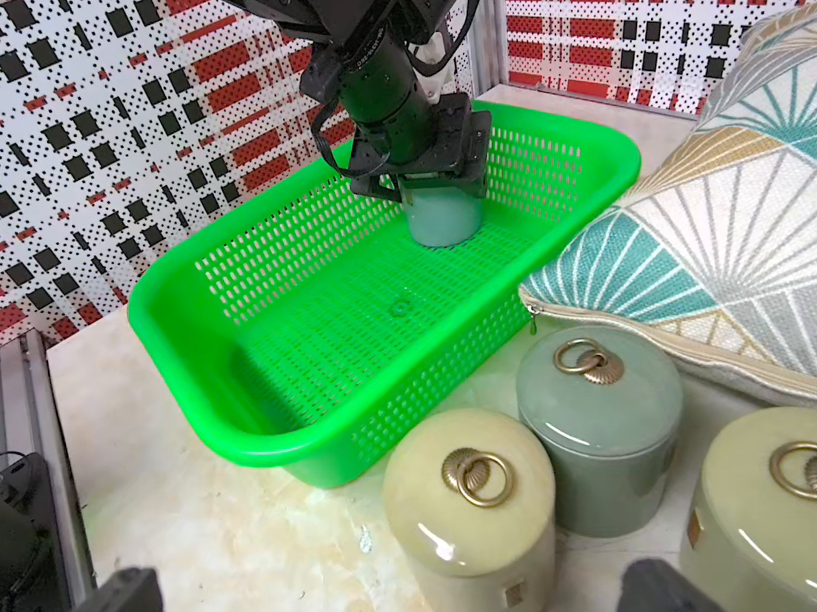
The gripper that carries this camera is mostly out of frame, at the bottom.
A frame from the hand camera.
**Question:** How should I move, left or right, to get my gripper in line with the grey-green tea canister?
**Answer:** right

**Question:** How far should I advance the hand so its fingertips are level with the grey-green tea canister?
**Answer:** 41.0 cm

